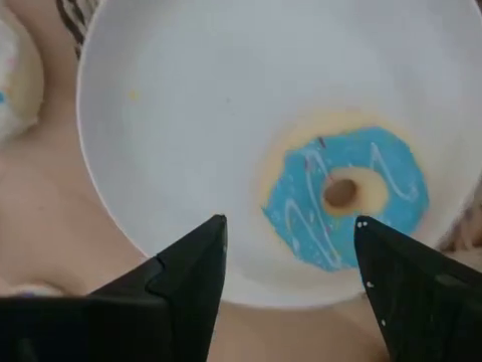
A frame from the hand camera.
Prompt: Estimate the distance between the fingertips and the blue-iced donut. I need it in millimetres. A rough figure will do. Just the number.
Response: 57

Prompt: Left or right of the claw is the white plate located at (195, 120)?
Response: left

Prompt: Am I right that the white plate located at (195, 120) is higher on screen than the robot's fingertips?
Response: yes

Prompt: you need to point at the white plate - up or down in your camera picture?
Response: up

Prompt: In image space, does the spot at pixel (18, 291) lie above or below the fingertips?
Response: below

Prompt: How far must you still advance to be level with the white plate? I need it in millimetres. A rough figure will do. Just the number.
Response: 76

